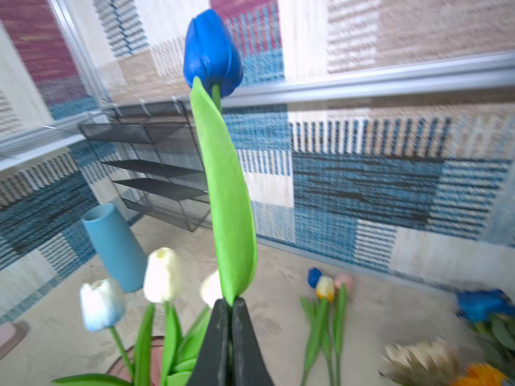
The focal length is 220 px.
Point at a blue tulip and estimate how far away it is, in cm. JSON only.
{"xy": [211, 63], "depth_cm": 11.4}
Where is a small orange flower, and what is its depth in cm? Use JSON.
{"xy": [480, 374], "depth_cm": 28.2}
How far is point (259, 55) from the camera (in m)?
0.412
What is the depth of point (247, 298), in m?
0.494
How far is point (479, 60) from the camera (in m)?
0.242
